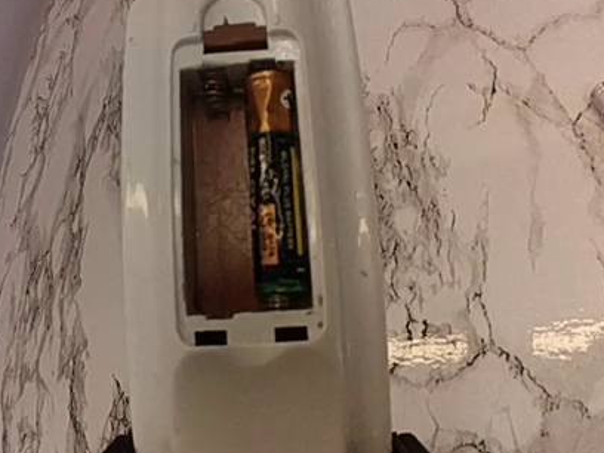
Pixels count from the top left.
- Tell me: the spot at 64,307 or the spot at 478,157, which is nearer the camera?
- the spot at 478,157
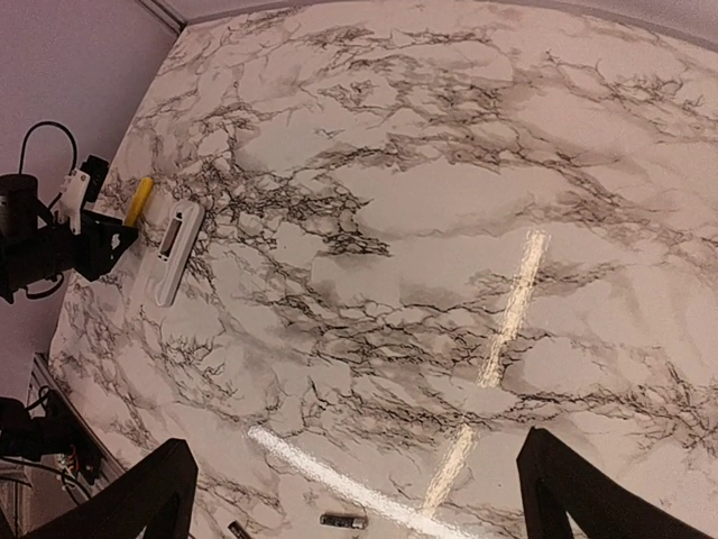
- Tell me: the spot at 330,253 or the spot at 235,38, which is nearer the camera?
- the spot at 330,253
